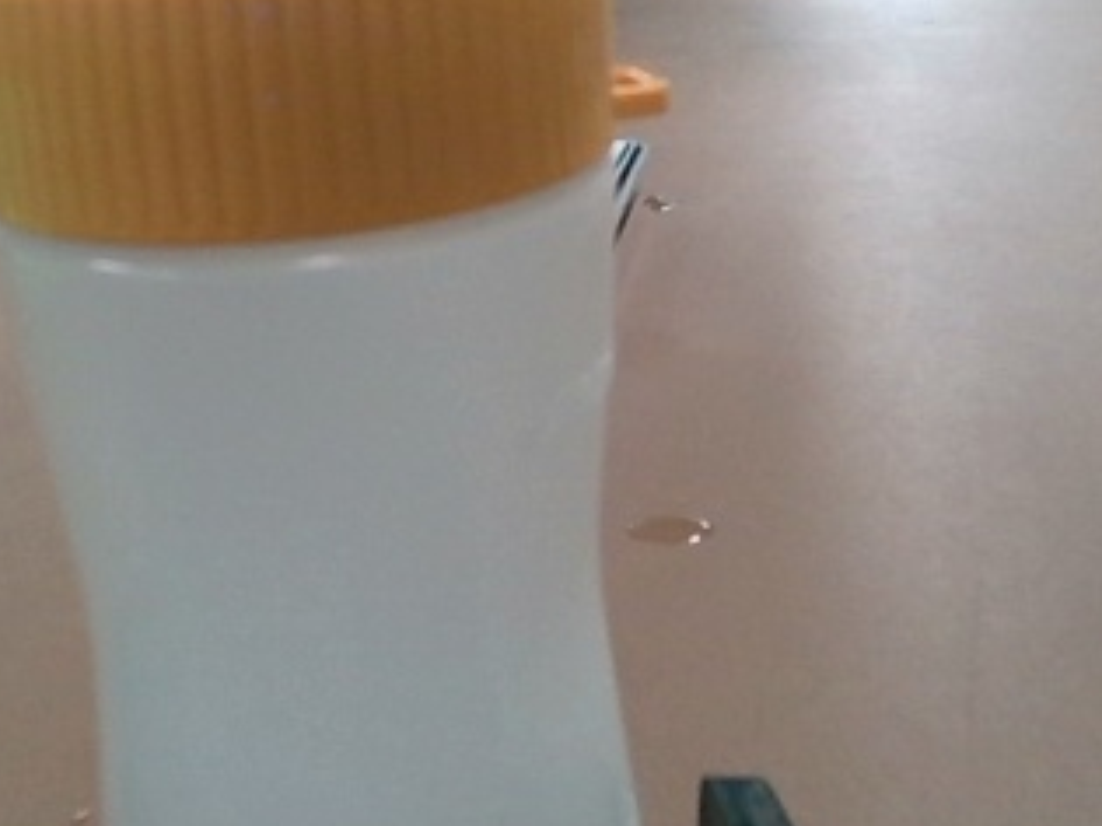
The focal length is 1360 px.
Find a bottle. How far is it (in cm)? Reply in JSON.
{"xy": [288, 113], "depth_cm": 8.6}
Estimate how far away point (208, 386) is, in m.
0.093
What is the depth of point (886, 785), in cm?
23.8
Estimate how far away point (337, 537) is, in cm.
9.7
